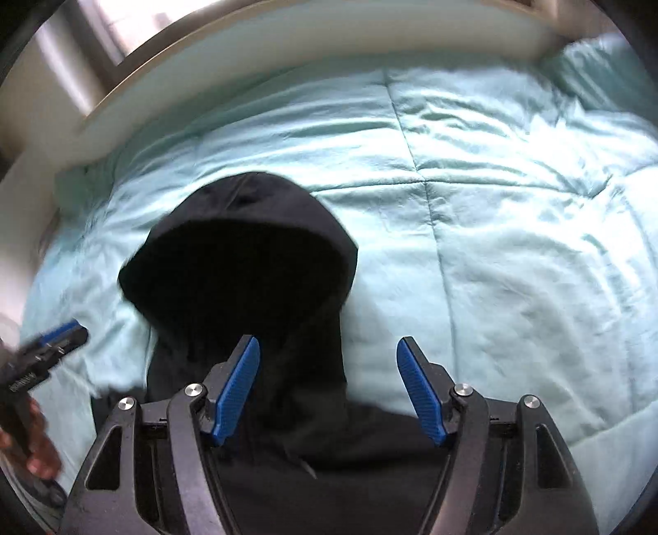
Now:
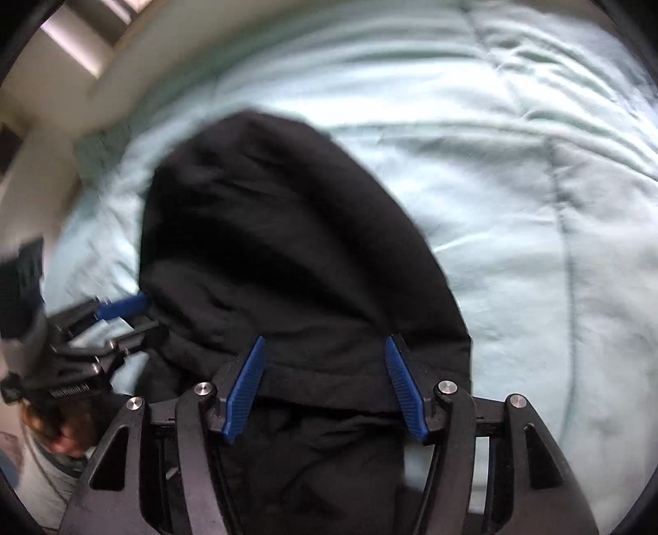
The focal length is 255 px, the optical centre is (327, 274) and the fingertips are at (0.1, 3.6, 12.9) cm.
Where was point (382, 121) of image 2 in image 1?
[315, 183]
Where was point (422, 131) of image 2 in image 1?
[340, 189]
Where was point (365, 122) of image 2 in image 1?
[306, 183]
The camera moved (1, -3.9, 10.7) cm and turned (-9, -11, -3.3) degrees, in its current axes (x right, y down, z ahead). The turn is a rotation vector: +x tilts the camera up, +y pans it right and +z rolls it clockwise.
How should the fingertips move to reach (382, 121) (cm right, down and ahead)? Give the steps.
Same point in image 1: (315, 183)
Lens distortion: too large to triangulate
Depth ≈ 16.2 cm
Right of the camera ≈ 4.1 cm
Down from the camera ≈ -11.4 cm
Offset = (right, down, depth) − fingertips = (4.1, -11.4, 16.2) − (0.1, 3.6, 12.9) = (4.0, -15.0, 3.3) cm
Between the fingers? no
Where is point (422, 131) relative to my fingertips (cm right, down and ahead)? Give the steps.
Same point in image 1: (340, 189)
Lens distortion: too large to triangulate
Depth ≈ 14.9 cm
Right of the camera ≈ 6.7 cm
Down from the camera ≈ -10.0 cm
Offset = (right, down, depth) − fingertips = (6.7, -10.0, 14.9) − (0.1, 3.6, 12.9) = (6.6, -13.6, 2.0) cm
Between the fingers? no
